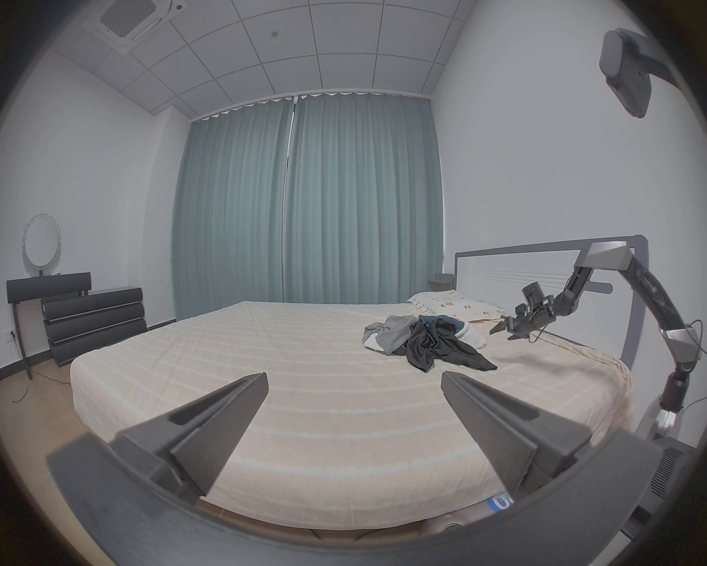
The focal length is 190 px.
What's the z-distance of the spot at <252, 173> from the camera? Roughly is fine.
1.82 m
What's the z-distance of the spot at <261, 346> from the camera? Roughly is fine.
0.71 m
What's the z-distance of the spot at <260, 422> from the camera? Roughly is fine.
0.32 m
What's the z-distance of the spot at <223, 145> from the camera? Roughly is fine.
1.78 m
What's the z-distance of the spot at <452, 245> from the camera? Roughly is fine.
1.72 m
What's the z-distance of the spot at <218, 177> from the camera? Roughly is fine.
1.82 m
